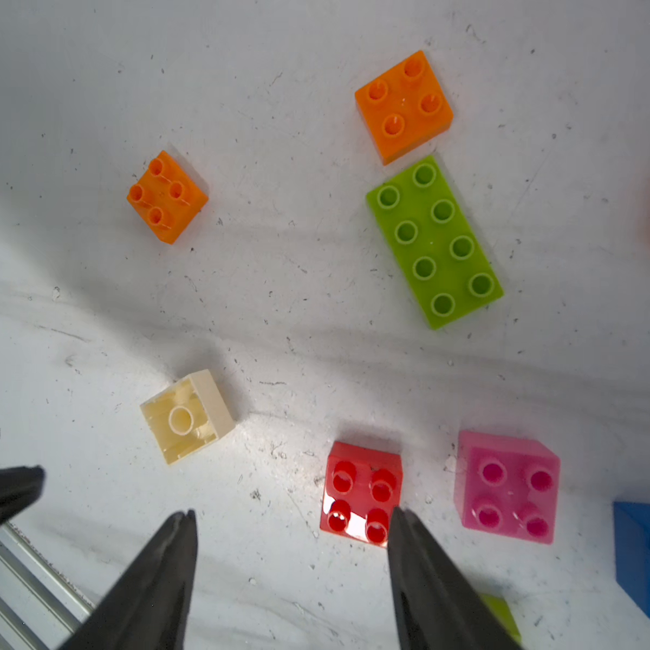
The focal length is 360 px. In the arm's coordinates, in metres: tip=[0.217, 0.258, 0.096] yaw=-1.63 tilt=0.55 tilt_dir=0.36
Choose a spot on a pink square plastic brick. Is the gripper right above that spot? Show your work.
Pink square plastic brick: at (508, 487)
Where the gripper would land: (331, 454)
Error right in the picture ≈ 0.069 m
Error up in the picture ≈ -0.005 m
Picture right, in the arm's axes = (cos(yaw), sin(yaw)) = (cos(-1.63), sin(-1.63)) = (-0.059, -0.998)
Picture up, in the arm's axes = (-sin(yaw), cos(yaw)) = (0.998, -0.059)
Move = error right × picture right + error up × picture up = 0.069 × (-0.059, -0.998) + (-0.005) × (0.998, -0.059) = (-0.009, -0.069) m
Goal = tip + move = (0.217, 0.258) + (-0.009, -0.069) = (0.208, 0.189) m
Distance to move = √((-0.009)² + (-0.069)²) = 0.070 m
Lined up (within 0.02 m)? 0.070 ≥ 0.02, so no
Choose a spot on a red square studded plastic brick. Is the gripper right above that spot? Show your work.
Red square studded plastic brick: at (359, 488)
Where the gripper would land: (331, 454)
Error right in the picture ≈ 0.013 m
Error up in the picture ≈ -0.011 m
Picture right, in the arm's axes = (cos(yaw), sin(yaw)) = (cos(-1.63), sin(-1.63)) = (-0.059, -0.998)
Picture up, in the arm's axes = (-sin(yaw), cos(yaw)) = (0.998, -0.059)
Move = error right × picture right + error up × picture up = 0.013 × (-0.059, -0.998) + (-0.011) × (0.998, -0.059) = (-0.012, -0.012) m
Goal = tip + move = (0.217, 0.258) + (-0.012, -0.012) = (0.205, 0.246) m
Distance to move = √((-0.012)² + (-0.012)²) = 0.017 m
Lined up (within 0.02 m)? 0.017 < 0.02, so yes
